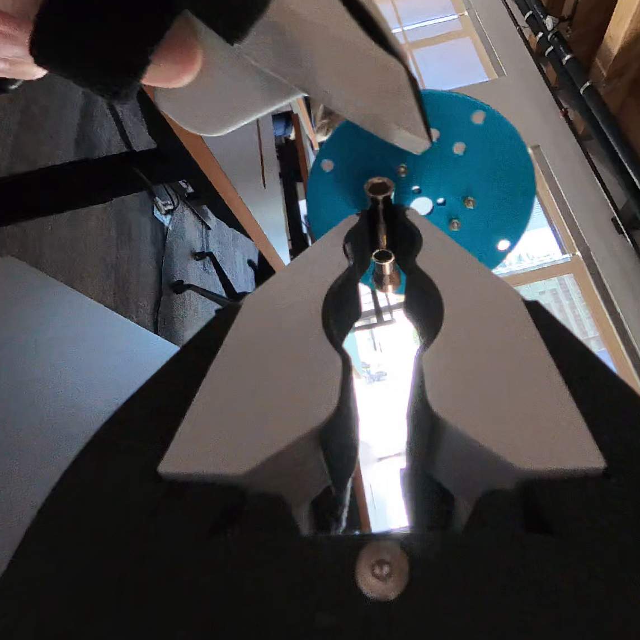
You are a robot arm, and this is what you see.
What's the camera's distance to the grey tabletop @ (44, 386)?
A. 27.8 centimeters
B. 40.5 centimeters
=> B. 40.5 centimeters
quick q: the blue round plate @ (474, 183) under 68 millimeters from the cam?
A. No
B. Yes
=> A. No
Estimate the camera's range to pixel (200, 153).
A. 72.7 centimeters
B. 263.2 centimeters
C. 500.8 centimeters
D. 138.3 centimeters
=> A. 72.7 centimeters
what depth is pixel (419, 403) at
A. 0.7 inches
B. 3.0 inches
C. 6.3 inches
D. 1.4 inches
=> B. 3.0 inches
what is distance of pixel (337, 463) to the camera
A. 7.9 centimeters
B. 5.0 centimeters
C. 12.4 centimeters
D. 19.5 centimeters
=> A. 7.9 centimeters
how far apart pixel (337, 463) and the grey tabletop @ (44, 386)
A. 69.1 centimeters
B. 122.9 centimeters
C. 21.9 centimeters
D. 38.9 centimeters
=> D. 38.9 centimeters
